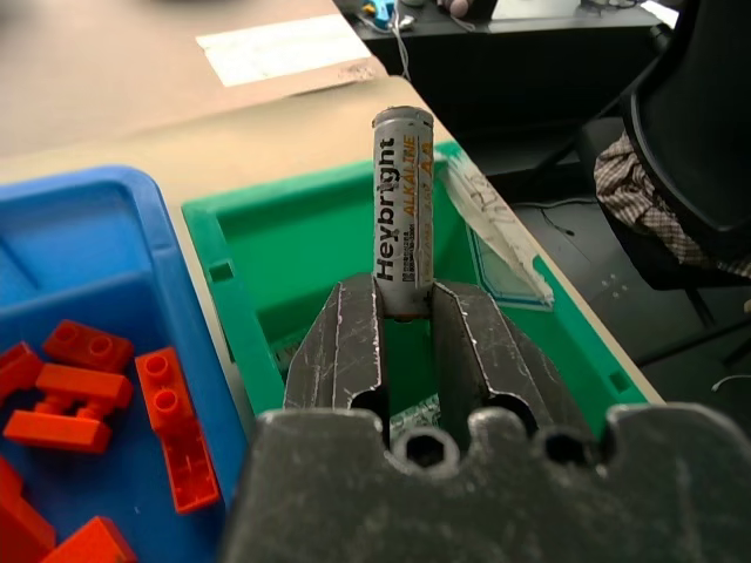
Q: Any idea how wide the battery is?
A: ~0.013 m
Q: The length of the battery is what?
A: ~0.047 m
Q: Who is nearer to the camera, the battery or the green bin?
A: the battery
